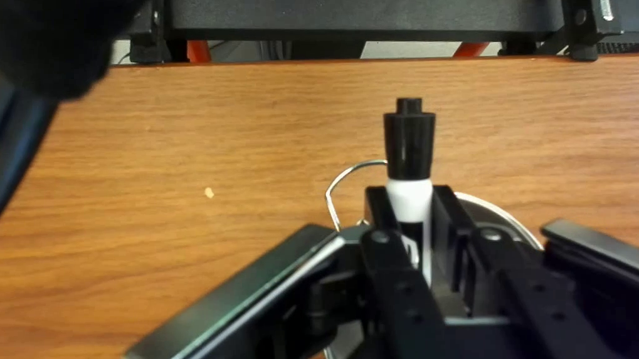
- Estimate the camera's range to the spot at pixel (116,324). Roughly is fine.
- 9 inches
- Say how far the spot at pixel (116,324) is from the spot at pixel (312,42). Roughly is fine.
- 8 inches
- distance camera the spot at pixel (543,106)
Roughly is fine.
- 10 inches
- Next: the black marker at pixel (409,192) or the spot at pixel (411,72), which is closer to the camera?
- the black marker at pixel (409,192)
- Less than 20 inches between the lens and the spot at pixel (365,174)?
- yes
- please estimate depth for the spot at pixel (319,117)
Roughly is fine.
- 10 inches
